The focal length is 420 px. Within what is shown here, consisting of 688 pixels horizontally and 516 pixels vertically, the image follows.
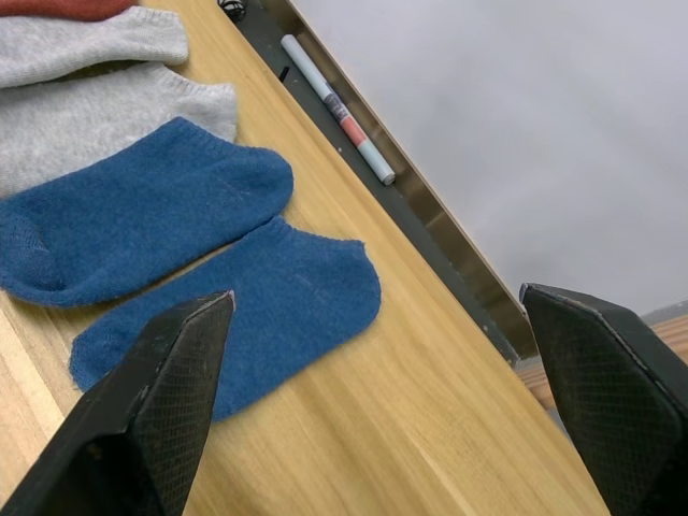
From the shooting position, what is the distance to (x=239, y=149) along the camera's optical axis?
268 mm

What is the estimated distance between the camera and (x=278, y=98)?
1.050ft

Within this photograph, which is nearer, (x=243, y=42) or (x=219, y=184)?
(x=219, y=184)

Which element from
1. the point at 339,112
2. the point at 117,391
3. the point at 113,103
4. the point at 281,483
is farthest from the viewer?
the point at 339,112

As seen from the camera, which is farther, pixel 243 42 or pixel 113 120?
pixel 243 42

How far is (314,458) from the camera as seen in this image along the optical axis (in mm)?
195

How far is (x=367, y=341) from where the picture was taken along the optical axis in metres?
0.235

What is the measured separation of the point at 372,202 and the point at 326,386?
0.139 meters

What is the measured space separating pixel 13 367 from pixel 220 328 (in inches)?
5.36

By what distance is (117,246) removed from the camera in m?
0.200

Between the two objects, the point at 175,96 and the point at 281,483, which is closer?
the point at 281,483

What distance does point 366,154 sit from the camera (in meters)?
1.149

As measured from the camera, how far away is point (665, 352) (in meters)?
0.066

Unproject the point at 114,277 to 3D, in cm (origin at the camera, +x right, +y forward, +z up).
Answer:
(-10.7, 19.3, -1.0)

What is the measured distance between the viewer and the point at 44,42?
0.254 metres

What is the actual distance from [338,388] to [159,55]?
254mm

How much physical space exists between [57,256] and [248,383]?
0.342 ft

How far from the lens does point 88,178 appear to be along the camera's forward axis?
21.6 centimetres

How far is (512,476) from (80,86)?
0.346 meters

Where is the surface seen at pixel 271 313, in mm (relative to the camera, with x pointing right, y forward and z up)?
(-39, 221, -31)

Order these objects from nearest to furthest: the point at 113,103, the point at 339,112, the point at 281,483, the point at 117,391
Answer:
1. the point at 117,391
2. the point at 281,483
3. the point at 113,103
4. the point at 339,112

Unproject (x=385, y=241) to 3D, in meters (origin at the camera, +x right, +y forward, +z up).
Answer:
(0.027, 0.278, 0.009)

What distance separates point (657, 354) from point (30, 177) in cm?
26.1
